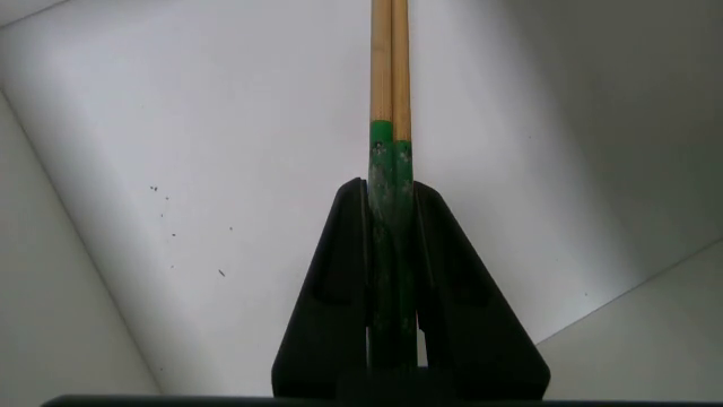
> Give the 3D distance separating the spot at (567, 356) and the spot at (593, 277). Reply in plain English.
It's about 47 mm.
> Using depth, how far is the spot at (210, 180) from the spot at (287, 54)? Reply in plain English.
approx 78 mm
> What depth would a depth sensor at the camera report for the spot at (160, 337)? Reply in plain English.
It's roughly 190 mm from the lens.
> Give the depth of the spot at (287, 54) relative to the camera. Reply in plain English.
It's roughly 197 mm from the lens.
